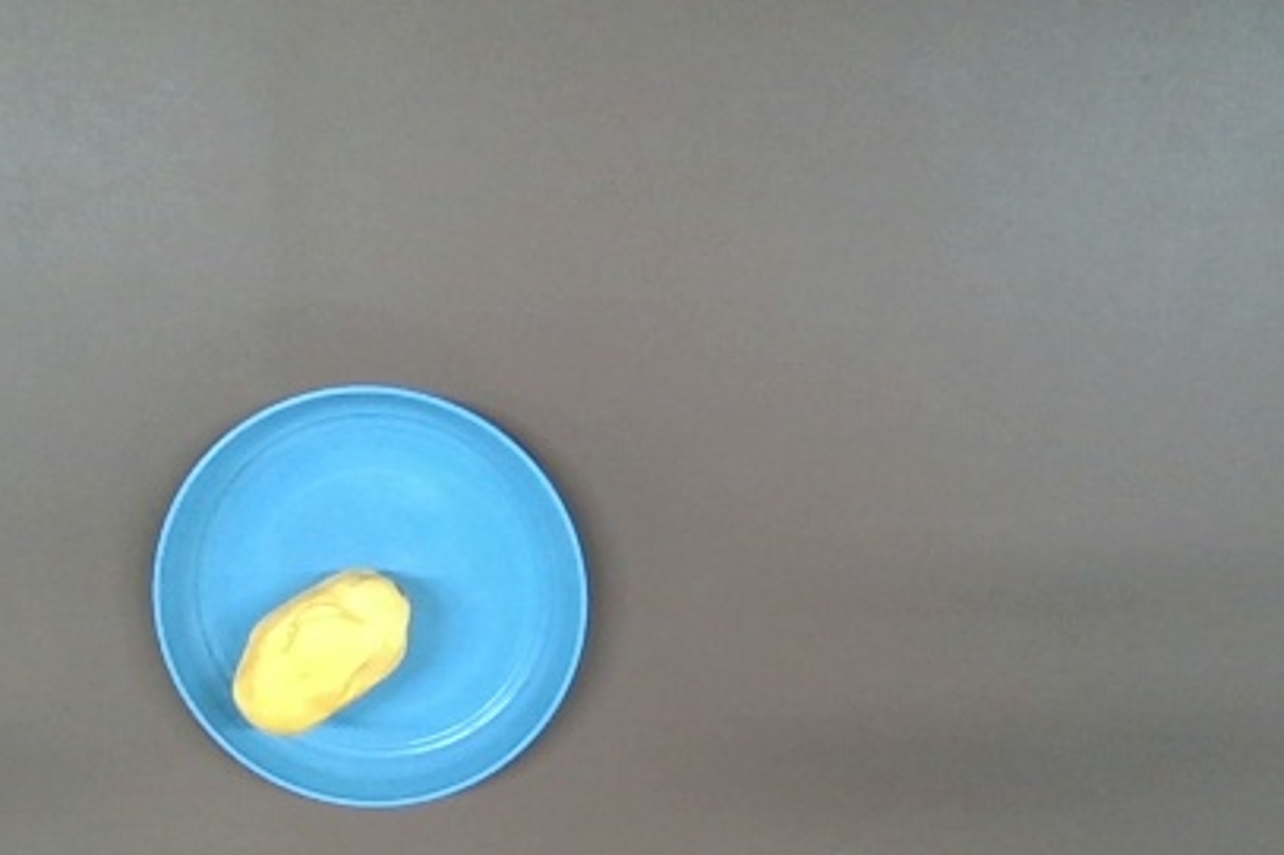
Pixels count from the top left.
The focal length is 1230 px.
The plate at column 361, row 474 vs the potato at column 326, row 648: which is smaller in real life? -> potato
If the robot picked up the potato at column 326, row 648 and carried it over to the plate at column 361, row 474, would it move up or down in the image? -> up
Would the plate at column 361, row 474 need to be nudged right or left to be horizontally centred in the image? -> right
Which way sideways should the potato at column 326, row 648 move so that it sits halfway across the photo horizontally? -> right
